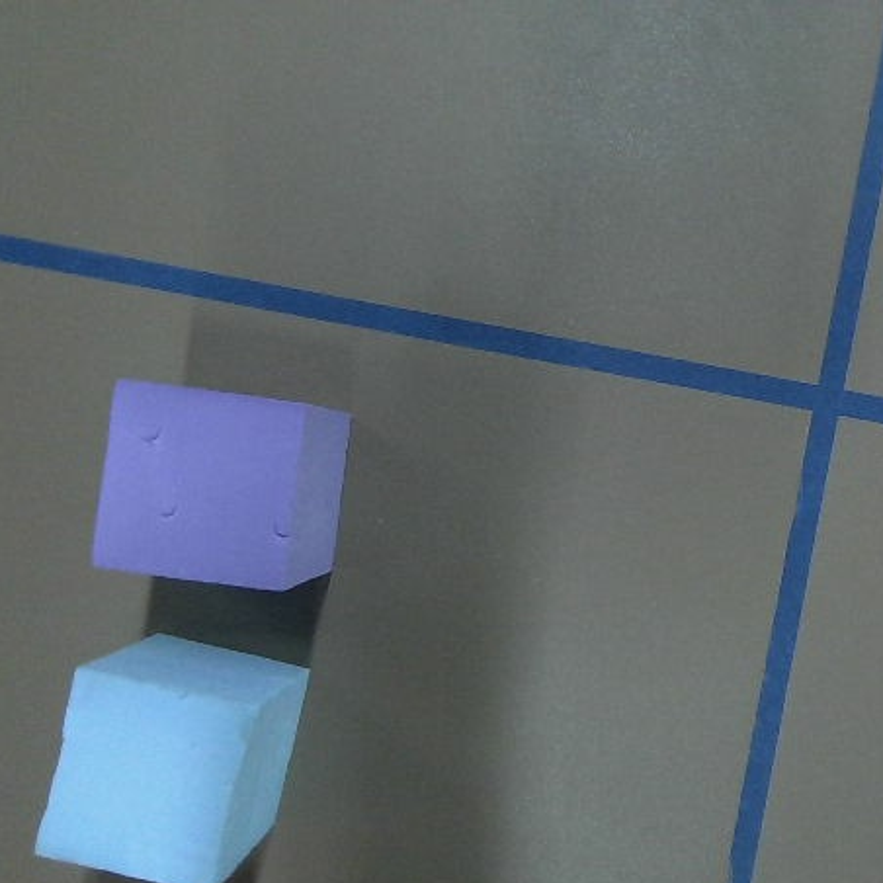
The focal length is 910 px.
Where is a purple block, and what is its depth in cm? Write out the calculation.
Location: (219, 487)
Opposite edges: (105, 472), (339, 504)
Apparent span = sqrt((339 - 105)**2 + (504 - 472)**2) = 236 px
Actual span ~ 7.8 cm
Distance = focal length * actual span / apparent span = 910 * 7.8 / 236 = 30.1 cm
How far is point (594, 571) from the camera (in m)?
0.35
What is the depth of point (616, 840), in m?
0.35
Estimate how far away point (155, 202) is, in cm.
34.5
